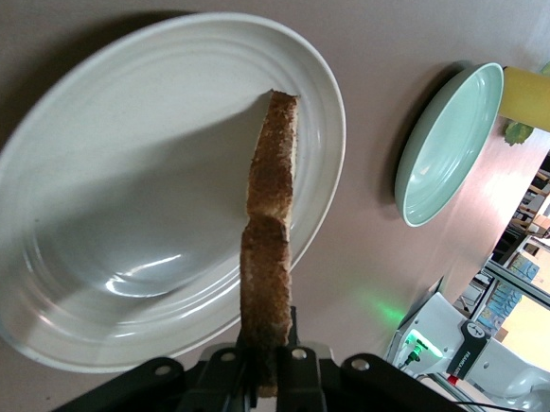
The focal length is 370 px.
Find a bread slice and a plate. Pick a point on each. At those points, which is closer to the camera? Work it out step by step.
Bread slice: pixel (266, 236), depth ≈ 13.5 cm
Plate: pixel (118, 180), depth ≈ 16.5 cm
Depths: 13.5 < 16.5
Closer to the camera: bread slice
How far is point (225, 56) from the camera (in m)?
0.174
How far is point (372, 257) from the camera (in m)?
0.467
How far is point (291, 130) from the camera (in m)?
0.178
